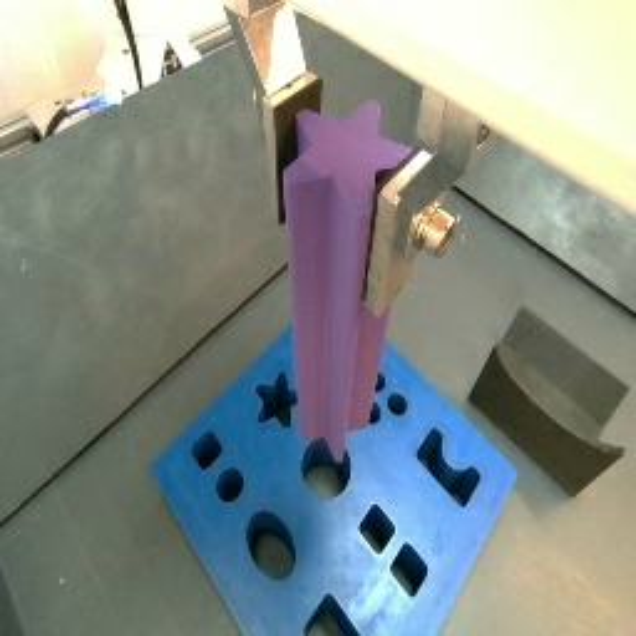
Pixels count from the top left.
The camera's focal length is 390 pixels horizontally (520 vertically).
(1) Out of the point at (592, 373) and the point at (565, 199), which is closer in?
Solution: The point at (592, 373).
(2) How much distance separates the camera from the blue block at (349, 510)? (in cm)
Solution: 31.2 centimetres.
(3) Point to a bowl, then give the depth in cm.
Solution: I'd need a view that shows the bowl, and this one doesn't.
